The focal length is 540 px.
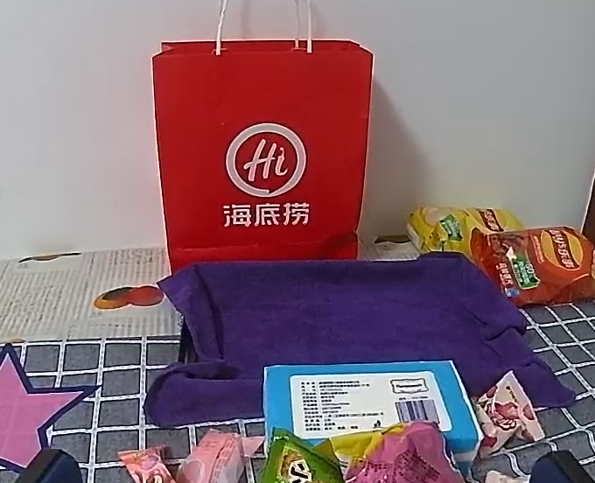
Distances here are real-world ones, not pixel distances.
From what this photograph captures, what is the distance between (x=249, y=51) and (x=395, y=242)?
1.178 ft

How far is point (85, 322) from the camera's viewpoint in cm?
55.3

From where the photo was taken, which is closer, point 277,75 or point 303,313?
point 277,75

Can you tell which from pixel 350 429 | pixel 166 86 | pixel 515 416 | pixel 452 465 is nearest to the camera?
pixel 452 465

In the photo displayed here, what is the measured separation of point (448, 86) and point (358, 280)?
30.5cm

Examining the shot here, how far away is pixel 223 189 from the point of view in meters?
0.58

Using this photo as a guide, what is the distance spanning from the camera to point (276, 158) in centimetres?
56.8

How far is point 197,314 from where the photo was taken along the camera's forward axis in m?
0.52

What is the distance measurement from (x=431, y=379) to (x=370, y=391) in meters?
0.05

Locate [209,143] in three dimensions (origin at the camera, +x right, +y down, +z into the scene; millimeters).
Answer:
(-91, -103, 549)

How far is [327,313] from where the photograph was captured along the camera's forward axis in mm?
578

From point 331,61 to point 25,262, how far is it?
467 mm

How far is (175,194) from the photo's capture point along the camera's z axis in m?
0.57

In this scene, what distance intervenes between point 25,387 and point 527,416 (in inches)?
18.12

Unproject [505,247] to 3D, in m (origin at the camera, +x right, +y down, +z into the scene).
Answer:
(0.250, 0.003, 0.618)

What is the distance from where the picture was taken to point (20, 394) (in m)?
0.45

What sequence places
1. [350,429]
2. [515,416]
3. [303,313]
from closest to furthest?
[350,429]
[515,416]
[303,313]

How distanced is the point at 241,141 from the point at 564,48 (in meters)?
0.51

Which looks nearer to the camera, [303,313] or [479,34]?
[303,313]

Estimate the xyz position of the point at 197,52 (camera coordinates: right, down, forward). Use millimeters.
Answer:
(-100, -192, 513)

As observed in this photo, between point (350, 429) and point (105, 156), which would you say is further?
point (105, 156)

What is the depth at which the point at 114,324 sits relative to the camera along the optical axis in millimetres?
555

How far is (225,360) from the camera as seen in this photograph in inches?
19.66
